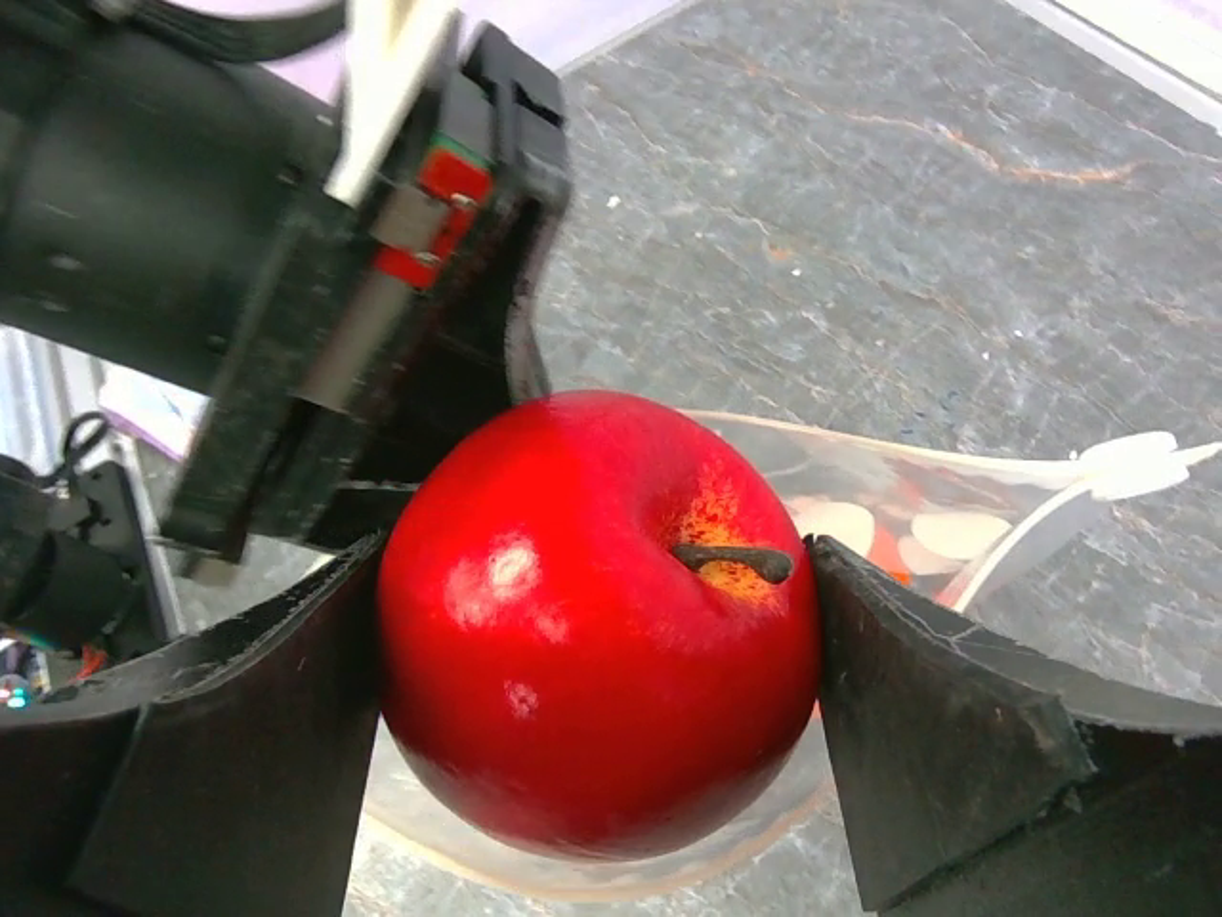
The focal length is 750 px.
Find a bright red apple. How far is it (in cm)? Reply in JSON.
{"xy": [600, 692], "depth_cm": 10.3}
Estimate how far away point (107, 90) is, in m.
0.103
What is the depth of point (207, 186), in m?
0.108
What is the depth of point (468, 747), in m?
0.108
